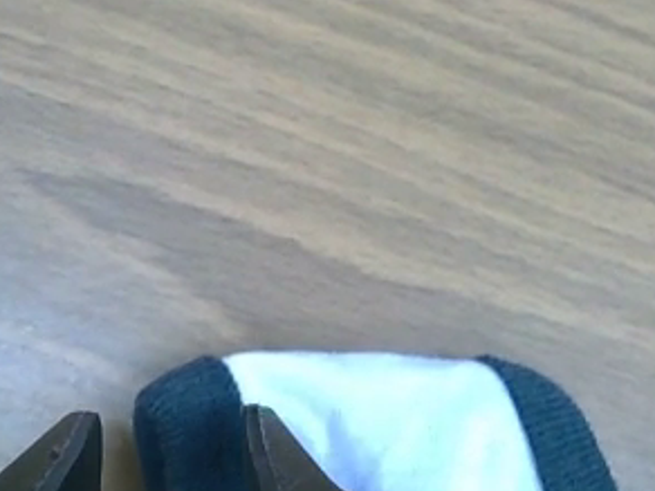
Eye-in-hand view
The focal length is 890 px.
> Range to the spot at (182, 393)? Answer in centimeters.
about 14.8 cm
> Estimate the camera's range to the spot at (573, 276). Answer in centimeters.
about 18.5 cm
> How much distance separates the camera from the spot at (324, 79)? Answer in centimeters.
about 18.4 cm
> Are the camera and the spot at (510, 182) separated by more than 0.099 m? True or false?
true
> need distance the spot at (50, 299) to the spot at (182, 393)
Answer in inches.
about 1.4 in
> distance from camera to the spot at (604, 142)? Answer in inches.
about 7.6 in
